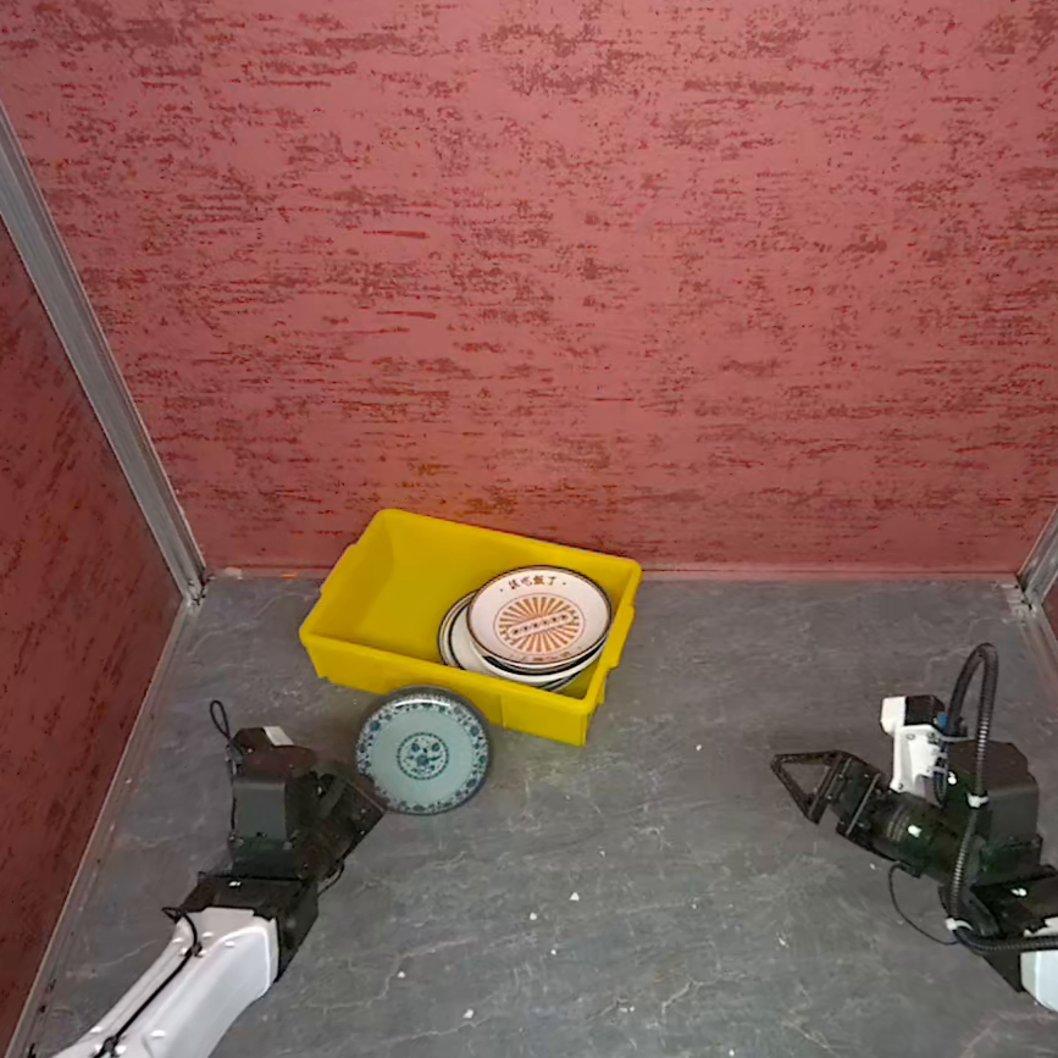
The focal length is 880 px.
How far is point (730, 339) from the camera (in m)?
0.996
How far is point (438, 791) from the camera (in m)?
0.922
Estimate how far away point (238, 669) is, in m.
1.140
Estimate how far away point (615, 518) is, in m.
1.203
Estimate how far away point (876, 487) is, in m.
1.171
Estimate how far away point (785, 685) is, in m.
1.136
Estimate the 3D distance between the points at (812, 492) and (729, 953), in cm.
60.9
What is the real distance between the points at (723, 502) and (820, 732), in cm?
33.4
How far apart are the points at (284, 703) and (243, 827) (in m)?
0.450
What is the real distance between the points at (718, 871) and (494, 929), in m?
0.249
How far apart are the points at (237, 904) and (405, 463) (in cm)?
66.7
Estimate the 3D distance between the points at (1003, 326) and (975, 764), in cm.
60.2
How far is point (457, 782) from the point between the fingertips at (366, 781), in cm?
9.2
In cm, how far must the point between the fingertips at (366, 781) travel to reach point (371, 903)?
13.8
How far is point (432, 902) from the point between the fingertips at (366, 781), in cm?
15.0
